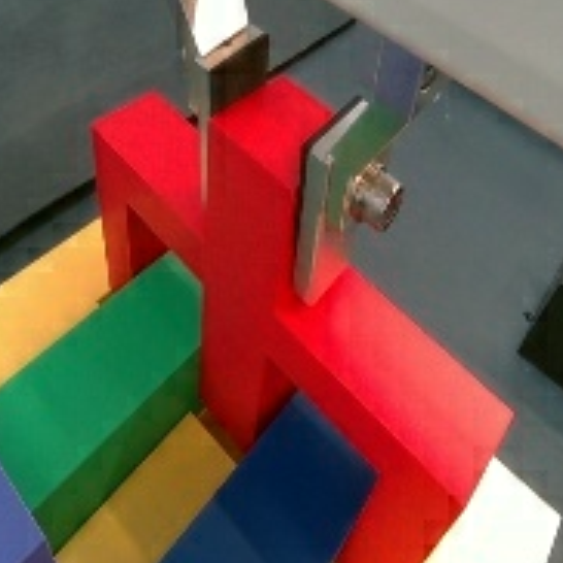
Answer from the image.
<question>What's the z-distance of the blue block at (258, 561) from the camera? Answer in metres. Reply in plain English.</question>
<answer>From the viewpoint of this photo, the blue block at (258, 561) is 0.138 m away.</answer>
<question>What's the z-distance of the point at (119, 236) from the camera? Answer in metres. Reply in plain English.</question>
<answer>From the viewpoint of this photo, the point at (119, 236) is 0.197 m away.</answer>
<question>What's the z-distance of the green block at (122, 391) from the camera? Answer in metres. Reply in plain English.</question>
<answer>From the viewpoint of this photo, the green block at (122, 391) is 0.163 m away.</answer>
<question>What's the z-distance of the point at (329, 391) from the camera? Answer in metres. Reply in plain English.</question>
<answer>From the viewpoint of this photo, the point at (329, 391) is 0.127 m away.</answer>
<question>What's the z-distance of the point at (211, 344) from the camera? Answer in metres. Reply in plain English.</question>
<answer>From the viewpoint of this photo, the point at (211, 344) is 0.171 m away.</answer>
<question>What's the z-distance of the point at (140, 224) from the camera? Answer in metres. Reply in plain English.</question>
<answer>From the viewpoint of this photo, the point at (140, 224) is 0.198 m away.</answer>
